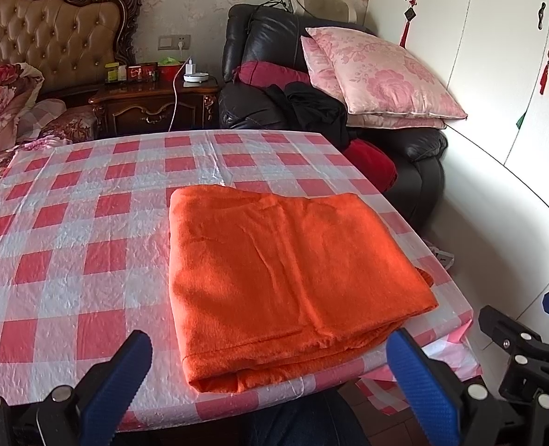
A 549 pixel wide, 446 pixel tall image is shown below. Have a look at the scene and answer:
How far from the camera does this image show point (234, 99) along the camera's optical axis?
896mm

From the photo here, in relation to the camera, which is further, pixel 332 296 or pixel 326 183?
pixel 326 183

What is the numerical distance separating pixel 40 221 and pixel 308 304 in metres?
0.357

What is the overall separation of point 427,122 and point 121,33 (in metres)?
1.442

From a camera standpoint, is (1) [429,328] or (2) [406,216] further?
(2) [406,216]

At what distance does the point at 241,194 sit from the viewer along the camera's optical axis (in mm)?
365

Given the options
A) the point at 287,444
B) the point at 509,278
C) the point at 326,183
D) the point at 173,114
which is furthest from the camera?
the point at 173,114

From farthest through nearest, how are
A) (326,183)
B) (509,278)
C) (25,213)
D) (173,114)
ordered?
1. (173,114)
2. (509,278)
3. (326,183)
4. (25,213)

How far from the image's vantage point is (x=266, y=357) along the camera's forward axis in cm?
20.8

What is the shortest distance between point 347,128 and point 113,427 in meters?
0.909

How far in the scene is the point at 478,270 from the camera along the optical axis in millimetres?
905

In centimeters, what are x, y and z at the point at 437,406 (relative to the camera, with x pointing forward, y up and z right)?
(6.1, -5.2, 4.8)

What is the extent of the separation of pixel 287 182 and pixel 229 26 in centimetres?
112.2

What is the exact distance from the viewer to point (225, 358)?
20.0 centimetres

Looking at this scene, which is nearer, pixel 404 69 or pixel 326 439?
pixel 326 439

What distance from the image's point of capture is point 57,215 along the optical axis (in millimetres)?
304

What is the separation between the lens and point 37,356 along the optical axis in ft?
0.536

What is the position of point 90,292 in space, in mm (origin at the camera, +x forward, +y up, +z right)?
(231, -63, -180)

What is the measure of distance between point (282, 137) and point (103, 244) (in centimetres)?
45.0

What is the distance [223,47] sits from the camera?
1320 millimetres

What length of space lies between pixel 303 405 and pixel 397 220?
1.006 ft

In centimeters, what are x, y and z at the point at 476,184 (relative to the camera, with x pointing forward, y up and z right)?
(91.3, 17.1, 78.6)

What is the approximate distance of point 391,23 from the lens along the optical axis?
1216 mm
